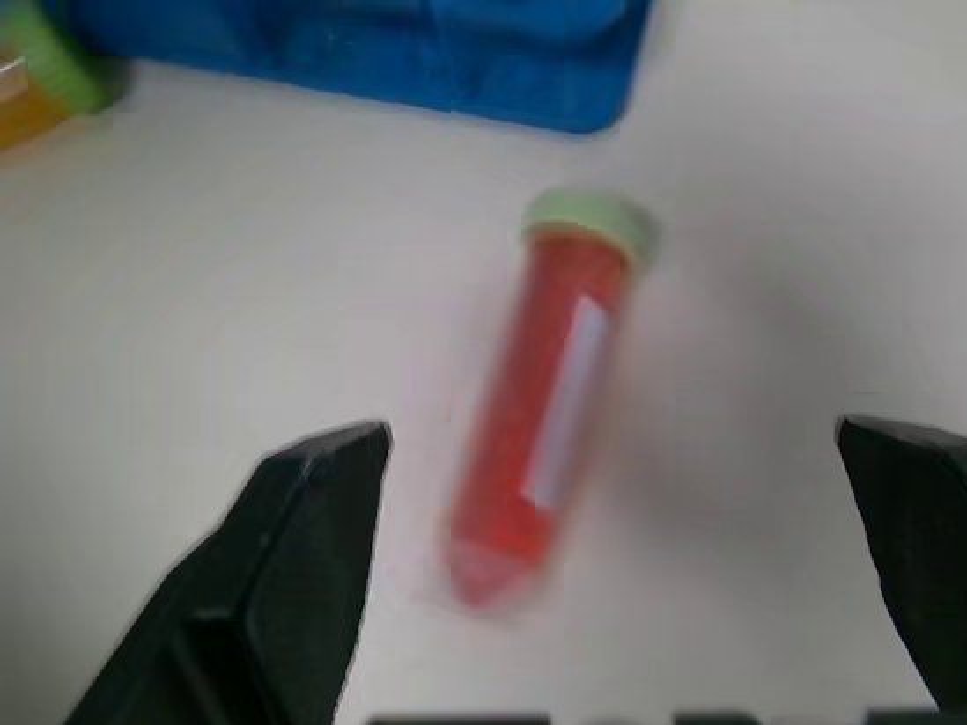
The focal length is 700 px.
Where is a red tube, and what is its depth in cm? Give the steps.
Pixel: (532, 417)
Edges: (490, 608), (600, 193)
Size in the image = sqrt((600 - 490)^2 + (608 - 193)^2) = 429 px
Actual size ≈ 11.6 cm
Depth = focal length * actual size / size in the image = 700 * 11.6 / 429 = 18.9 cm
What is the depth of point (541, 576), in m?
0.19
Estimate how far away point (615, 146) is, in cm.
22.3
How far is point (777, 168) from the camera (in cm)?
22.1
